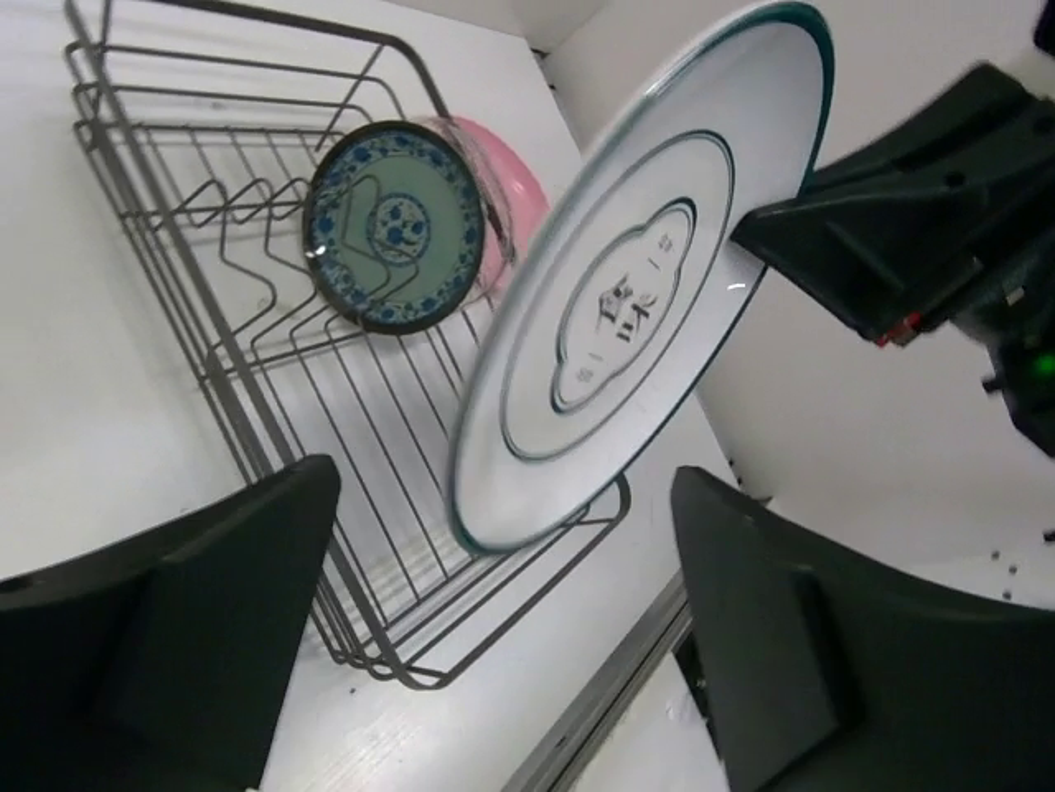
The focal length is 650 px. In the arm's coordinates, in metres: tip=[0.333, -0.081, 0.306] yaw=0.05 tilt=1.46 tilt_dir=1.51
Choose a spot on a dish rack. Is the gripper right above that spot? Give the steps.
Dish rack: pixel (203, 136)
Where the gripper would land: (123, 638)
Offset right in the image ~ -0.051 m (as if seen from straight overhead; perspective puts the point's pixel right of the landing spot)
Offset up in the image ~ 0.342 m
Image right, in the arm's axes = (cos(yaw), sin(yaw)) = (cos(0.05), sin(0.05)) = (0.999, 0.050)
Image up, in the arm's axes = (-sin(yaw), cos(yaw)) = (-0.050, 0.999)
Move = offset right * image right + offset up * image up = -0.051 * (0.999, 0.050) + 0.342 * (-0.050, 0.999) = (-0.068, 0.339) m
New position = tip + move = (0.333, -0.081) + (-0.068, 0.339) = (0.265, 0.258) m
Distance to move = sqrt((-0.068)**2 + 0.339**2) = 0.346 m
Lined up (within 0.02 m)? 0.346 >= 0.02, so no
